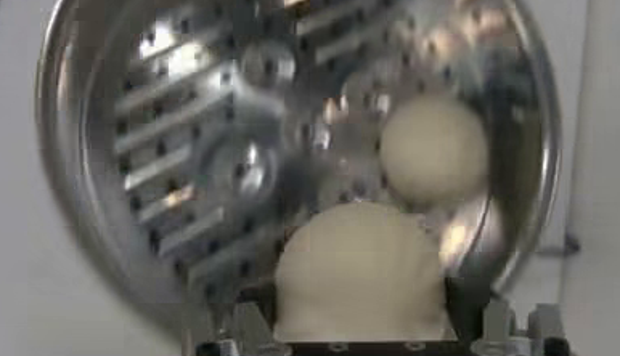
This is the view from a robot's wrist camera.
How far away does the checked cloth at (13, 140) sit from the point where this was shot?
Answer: I can't spot any checked cloth.
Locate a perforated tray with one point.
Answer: (257, 140)
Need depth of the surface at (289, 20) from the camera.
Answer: 37.3 cm
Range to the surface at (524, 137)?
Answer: 33.2 cm
